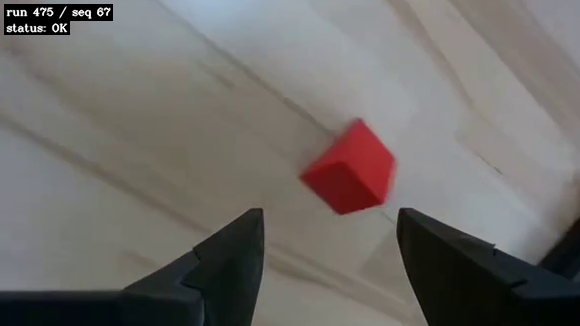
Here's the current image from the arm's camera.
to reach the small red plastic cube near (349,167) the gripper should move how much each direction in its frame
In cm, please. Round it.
The small red plastic cube near (349,167) is 1 centimeter right, 1 centimeter up and 4 centimeters forward.

